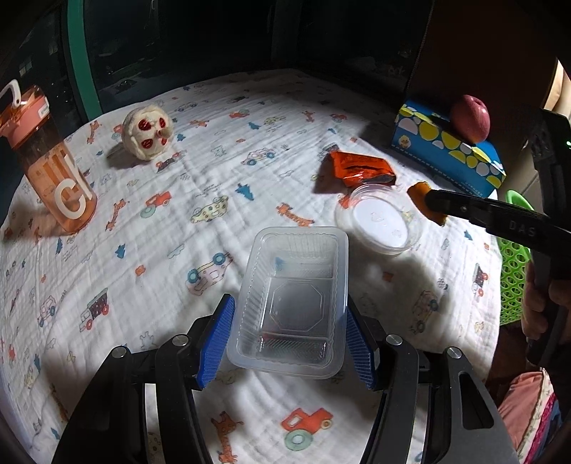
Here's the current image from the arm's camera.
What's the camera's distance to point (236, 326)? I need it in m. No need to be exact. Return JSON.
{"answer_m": 0.11}
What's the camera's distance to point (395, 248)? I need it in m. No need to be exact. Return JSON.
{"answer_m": 0.23}
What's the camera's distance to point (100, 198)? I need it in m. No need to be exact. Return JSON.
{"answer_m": 0.24}
